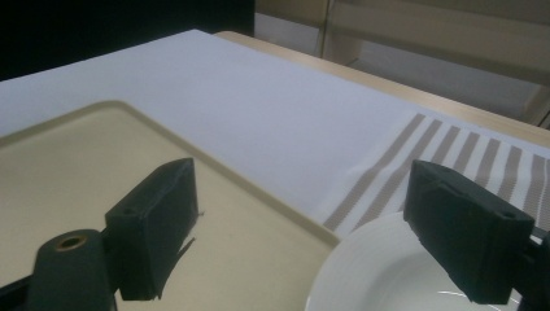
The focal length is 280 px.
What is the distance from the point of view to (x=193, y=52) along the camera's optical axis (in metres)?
0.543

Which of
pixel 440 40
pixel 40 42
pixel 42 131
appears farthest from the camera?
pixel 440 40

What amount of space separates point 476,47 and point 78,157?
164.4cm

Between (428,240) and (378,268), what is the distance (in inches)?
4.90

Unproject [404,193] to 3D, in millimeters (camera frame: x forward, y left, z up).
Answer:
(280, -129, -38)

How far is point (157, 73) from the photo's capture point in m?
0.471

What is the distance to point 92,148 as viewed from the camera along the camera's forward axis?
317 mm

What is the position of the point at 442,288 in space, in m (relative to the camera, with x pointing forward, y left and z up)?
(0.197, -0.119, -0.094)

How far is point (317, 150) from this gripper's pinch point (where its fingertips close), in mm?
221

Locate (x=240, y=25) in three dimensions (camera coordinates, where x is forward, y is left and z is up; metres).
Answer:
(1.352, 0.163, 0.626)

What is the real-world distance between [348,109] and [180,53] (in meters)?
0.340

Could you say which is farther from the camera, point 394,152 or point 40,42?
point 40,42

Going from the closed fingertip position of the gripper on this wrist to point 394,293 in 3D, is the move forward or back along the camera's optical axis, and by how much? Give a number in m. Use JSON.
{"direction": "forward", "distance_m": 0.077}

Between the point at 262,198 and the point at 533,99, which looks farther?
the point at 533,99

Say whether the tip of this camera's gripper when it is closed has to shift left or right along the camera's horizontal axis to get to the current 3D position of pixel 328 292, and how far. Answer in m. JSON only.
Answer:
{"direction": "right", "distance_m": 0.025}

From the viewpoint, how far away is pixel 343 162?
1.032 ft

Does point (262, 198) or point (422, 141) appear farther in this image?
point (422, 141)

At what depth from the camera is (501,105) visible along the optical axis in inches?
65.05

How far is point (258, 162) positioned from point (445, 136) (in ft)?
0.788

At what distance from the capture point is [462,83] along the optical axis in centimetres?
170.9

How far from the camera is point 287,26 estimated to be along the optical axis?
2326 mm

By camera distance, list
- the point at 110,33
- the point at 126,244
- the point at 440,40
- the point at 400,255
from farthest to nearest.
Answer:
the point at 440,40
the point at 110,33
the point at 400,255
the point at 126,244

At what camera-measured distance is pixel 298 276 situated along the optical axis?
0.693ft

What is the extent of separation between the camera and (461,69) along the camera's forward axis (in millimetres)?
1681

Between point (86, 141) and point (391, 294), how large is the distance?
0.343 metres

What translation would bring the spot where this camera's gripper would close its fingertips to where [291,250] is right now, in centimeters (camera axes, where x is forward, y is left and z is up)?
(11.5, -0.5, -7.1)

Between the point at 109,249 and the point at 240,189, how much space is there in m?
0.215
